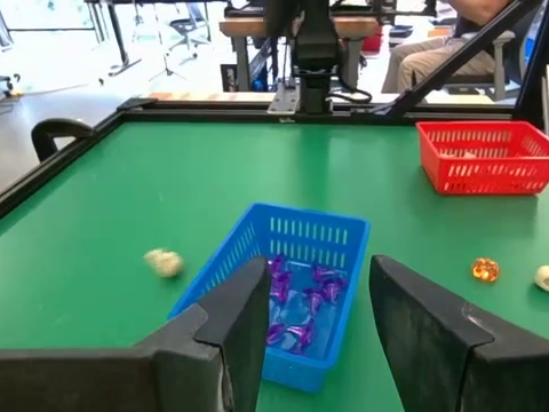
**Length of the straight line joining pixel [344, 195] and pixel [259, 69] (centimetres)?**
199 centimeters or so.

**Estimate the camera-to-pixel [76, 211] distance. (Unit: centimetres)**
It's about 46 centimeters away.

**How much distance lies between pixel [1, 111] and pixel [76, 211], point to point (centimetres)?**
Best guess: 358 centimeters.

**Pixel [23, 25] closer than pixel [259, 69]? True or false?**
False

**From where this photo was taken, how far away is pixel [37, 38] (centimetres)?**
434 centimeters, roughly.

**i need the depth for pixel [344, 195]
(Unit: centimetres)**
The camera is 47 centimeters from pixel [344, 195].

